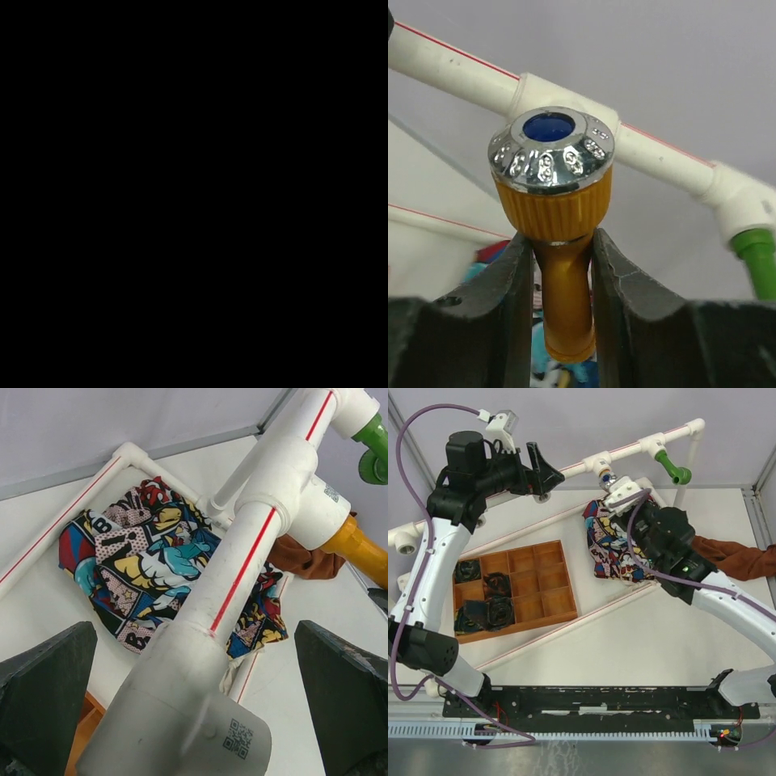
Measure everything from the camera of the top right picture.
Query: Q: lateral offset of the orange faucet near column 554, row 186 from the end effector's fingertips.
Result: left: 2 mm
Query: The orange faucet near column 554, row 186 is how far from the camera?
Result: roughly 97 mm
